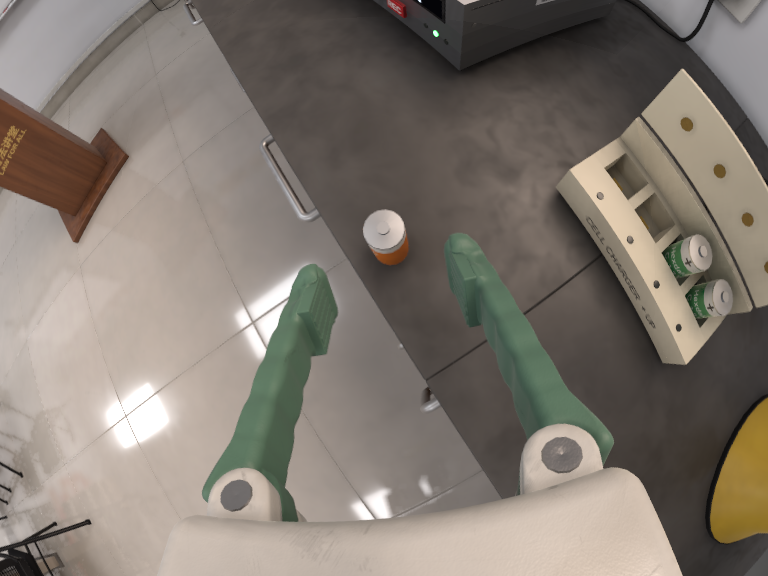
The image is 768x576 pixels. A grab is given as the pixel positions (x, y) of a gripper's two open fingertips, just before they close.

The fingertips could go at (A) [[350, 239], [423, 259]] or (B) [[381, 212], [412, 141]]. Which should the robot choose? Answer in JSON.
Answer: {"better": "A", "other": "finger_hits_object"}

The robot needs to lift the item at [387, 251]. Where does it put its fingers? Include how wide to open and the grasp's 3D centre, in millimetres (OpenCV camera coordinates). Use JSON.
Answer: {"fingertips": [[356, 254], [420, 228]], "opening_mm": 47, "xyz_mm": [3, -32, 235]}

